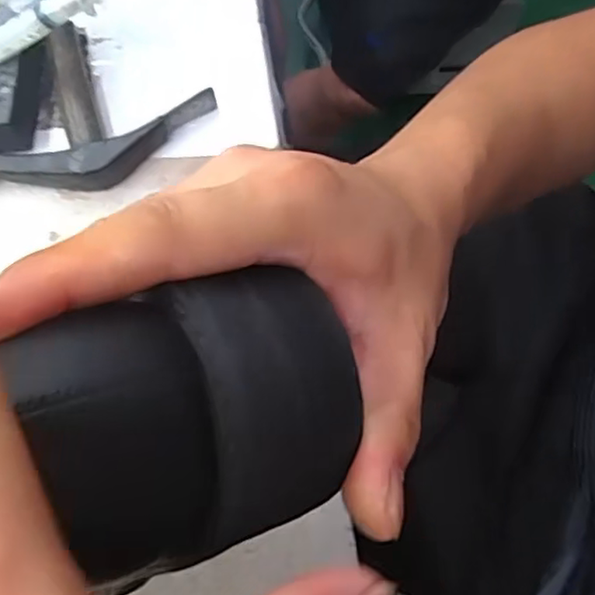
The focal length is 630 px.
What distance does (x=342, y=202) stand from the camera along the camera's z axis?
7.04 inches

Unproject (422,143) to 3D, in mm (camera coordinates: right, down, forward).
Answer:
(51, -63, 249)

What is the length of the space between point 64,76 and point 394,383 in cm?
36.3

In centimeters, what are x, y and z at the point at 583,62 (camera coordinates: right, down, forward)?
(15.8, -12.9, 32.7)

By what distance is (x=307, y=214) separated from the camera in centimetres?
17.2

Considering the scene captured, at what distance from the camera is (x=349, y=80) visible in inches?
33.07

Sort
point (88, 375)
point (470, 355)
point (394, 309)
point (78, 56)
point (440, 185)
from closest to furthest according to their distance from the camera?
1. point (88, 375)
2. point (394, 309)
3. point (440, 185)
4. point (78, 56)
5. point (470, 355)

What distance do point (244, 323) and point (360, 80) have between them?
2.465 ft

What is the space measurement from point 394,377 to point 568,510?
307 millimetres

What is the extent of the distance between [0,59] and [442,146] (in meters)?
0.319

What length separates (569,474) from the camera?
430 millimetres

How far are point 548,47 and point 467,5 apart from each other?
1.909 feet

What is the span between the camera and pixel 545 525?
427 mm

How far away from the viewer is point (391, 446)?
0.166m

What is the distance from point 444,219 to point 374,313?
0.055 m

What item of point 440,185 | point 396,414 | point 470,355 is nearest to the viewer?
point 396,414

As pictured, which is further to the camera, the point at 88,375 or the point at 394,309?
the point at 394,309

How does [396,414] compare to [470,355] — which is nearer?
[396,414]

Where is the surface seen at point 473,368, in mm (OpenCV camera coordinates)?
(156, 62, 543)

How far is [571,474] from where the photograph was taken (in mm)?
429

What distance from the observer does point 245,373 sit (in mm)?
150

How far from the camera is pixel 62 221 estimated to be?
423mm

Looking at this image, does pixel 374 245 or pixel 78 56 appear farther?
pixel 78 56
